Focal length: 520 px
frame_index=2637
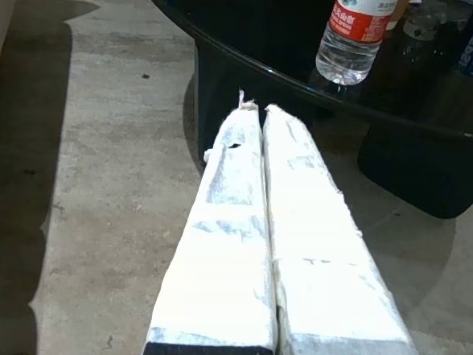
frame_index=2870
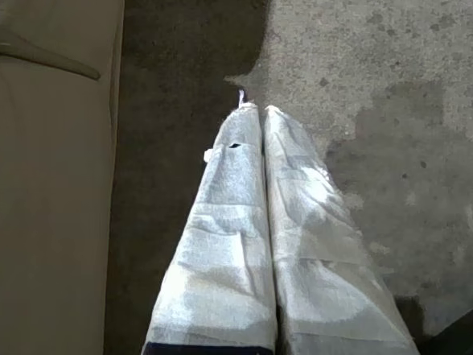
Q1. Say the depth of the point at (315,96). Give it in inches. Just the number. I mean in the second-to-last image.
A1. 24

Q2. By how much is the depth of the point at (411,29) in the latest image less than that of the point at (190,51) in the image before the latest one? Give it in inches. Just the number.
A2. 33

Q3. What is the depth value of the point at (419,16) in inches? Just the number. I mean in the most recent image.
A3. 22

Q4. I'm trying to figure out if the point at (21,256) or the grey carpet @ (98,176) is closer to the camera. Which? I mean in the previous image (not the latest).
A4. point at (21,256)

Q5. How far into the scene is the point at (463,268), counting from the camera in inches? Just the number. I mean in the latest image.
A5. 23

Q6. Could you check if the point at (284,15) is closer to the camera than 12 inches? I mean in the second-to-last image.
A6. no

